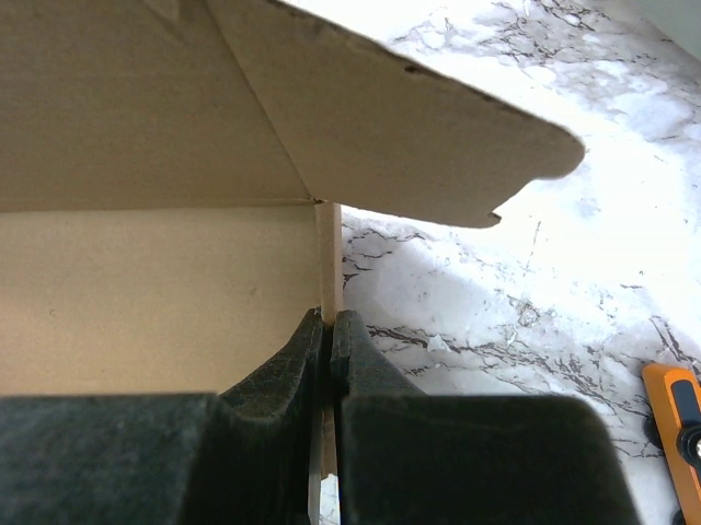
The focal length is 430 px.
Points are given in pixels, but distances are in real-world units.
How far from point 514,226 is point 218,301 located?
137mm

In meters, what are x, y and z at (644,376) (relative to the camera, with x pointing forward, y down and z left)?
(0.178, 0.047, -0.122)

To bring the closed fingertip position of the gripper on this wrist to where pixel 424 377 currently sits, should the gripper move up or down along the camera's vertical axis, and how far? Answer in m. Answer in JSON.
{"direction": "down", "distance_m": 0.035}

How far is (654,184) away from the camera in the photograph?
18.7cm

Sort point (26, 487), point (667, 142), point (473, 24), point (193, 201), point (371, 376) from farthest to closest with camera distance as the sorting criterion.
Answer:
point (473, 24) → point (667, 142) → point (193, 201) → point (371, 376) → point (26, 487)

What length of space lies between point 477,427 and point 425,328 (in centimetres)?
17.5

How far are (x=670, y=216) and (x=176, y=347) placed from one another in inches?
8.71

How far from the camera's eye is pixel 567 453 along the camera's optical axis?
3.1 centimetres

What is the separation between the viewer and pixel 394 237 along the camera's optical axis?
0.21m

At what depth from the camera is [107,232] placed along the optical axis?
0.18 meters

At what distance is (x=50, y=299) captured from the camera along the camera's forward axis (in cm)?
18.7

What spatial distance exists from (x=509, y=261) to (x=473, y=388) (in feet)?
0.20

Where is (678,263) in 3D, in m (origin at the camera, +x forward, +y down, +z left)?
(0.183, -0.001, -0.140)

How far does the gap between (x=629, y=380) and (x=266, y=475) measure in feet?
0.61

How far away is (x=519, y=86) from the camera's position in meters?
0.20

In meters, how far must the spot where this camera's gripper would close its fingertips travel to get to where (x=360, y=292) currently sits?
0.07

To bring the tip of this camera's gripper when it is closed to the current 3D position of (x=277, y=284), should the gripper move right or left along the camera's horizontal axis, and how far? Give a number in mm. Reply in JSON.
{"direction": "left", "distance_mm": 24}

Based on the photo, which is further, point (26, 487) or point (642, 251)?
point (642, 251)

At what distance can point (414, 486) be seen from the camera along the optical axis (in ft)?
0.10

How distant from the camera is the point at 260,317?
0.598ft

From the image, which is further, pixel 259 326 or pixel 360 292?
pixel 360 292

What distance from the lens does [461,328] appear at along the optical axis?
20.1cm

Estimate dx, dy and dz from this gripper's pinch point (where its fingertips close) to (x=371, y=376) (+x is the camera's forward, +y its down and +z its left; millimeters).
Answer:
(-62, 4, -11)

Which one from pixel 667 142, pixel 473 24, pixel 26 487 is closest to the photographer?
pixel 26 487

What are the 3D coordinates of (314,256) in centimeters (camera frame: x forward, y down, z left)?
(17.8, -0.3, 1.6)

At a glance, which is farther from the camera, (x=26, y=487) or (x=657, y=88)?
(x=657, y=88)

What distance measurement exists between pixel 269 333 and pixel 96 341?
0.08 metres
